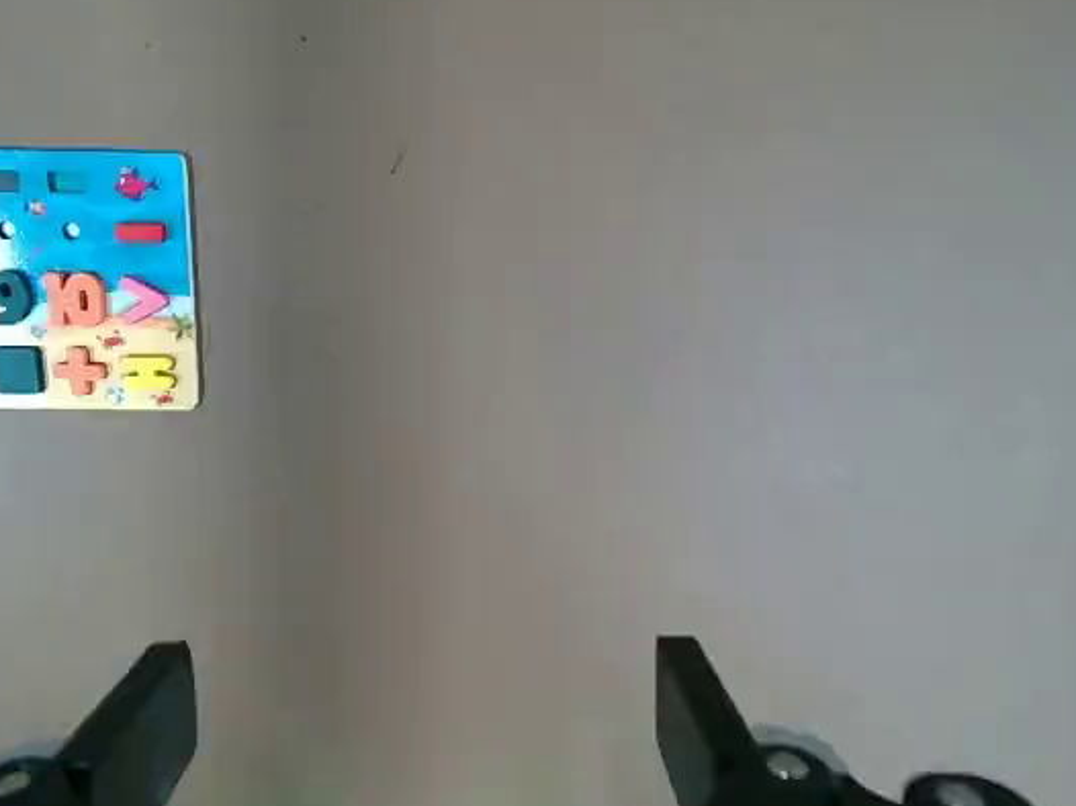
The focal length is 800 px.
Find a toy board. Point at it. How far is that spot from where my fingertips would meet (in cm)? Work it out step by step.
Where the fingertips would meet: at (431, 643), depth ≈ 15.6 cm
Toy board: at (19, 279), depth ≈ 54.0 cm
Forward = object depth - fingertip depth = 54.0 - 15.6 = 38.4 cm
Right of the fingertips ≈ -30.4 cm
Down from the fingertips ≈ -11.4 cm
Distance = √(forward² + right² + down²) = √(38.4² + (-30.4)² + (-11.4)²) = 50.3 cm
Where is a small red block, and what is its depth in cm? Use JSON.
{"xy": [129, 230], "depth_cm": 53.5}
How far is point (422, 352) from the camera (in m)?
0.557
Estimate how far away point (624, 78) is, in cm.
51.7
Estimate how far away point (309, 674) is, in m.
0.604
